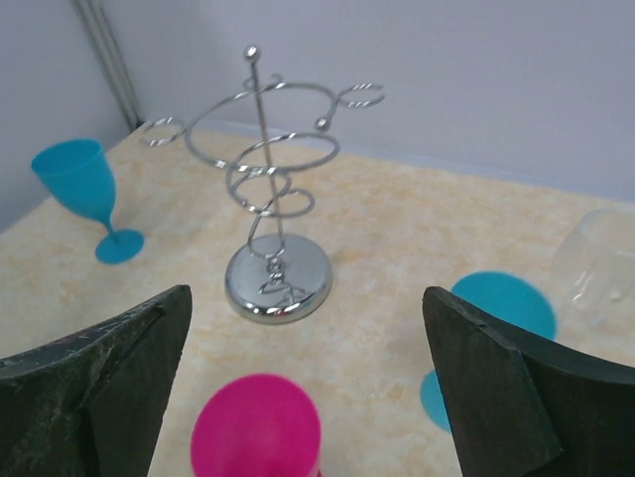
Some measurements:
pixel (x=516, y=447) vs pixel (x=569, y=271) nearer: Pixel (x=516, y=447).
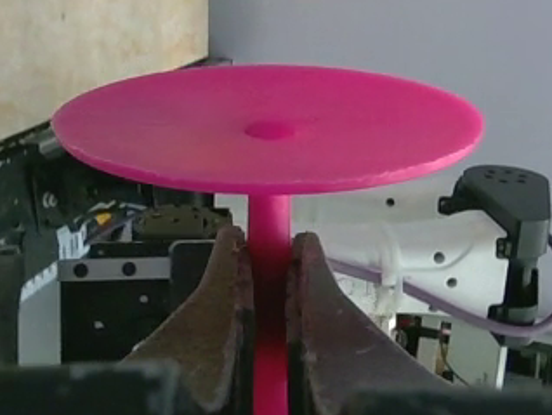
pixel (x=349, y=79) vs pixel (x=464, y=188) nearer: Pixel (x=349, y=79).
